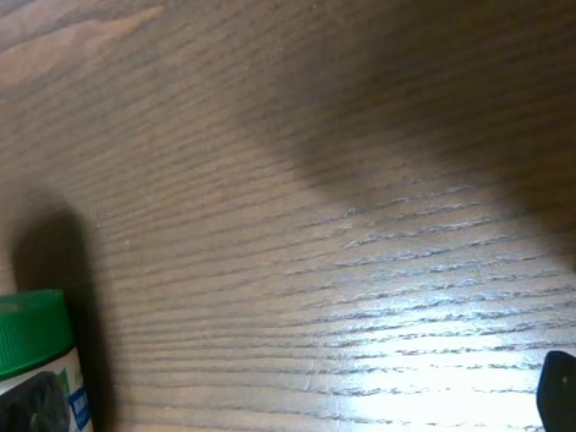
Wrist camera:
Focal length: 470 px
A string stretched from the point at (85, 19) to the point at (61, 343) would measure 0.131 meters.
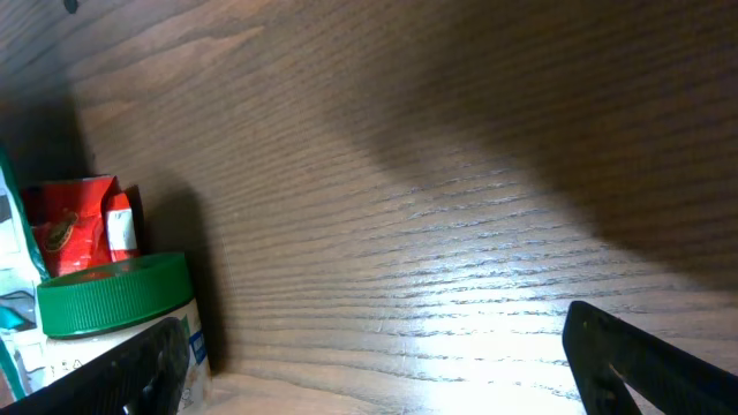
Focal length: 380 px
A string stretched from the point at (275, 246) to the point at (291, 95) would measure 0.072 meters.
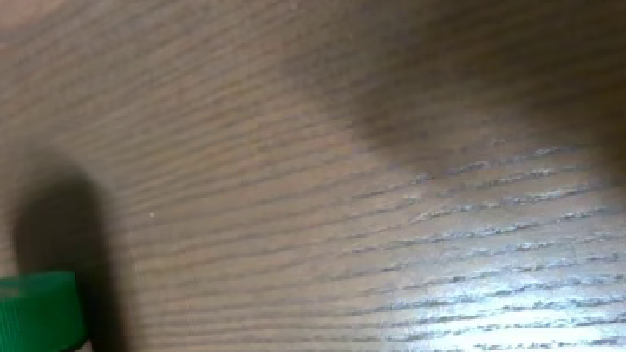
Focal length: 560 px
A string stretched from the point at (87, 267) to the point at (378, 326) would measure 0.121 meters.
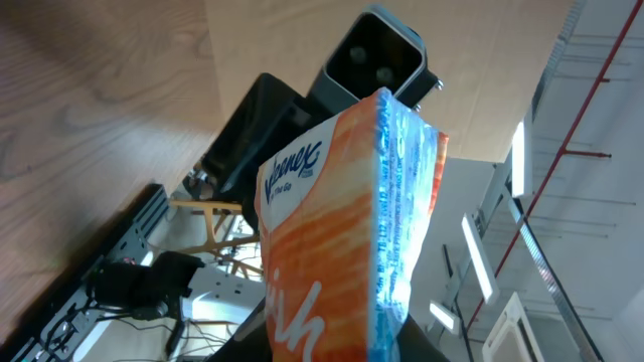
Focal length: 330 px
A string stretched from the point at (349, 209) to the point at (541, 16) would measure 0.851 meters.
